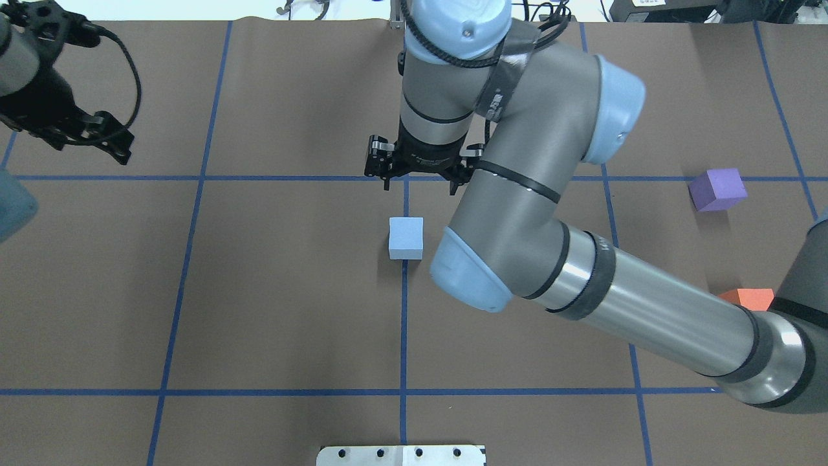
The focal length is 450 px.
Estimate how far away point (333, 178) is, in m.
0.897
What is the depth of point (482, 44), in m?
0.332
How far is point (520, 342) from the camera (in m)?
0.790
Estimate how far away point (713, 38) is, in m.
1.033
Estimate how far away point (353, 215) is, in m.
0.867
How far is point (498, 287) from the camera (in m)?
0.362
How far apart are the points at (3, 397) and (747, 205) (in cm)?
136.7
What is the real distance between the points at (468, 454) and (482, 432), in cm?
4.3
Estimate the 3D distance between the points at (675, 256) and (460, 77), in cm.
69.1
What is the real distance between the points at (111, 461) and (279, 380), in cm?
27.6
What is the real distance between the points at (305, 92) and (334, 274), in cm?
41.6
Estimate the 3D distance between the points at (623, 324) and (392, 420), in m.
0.467
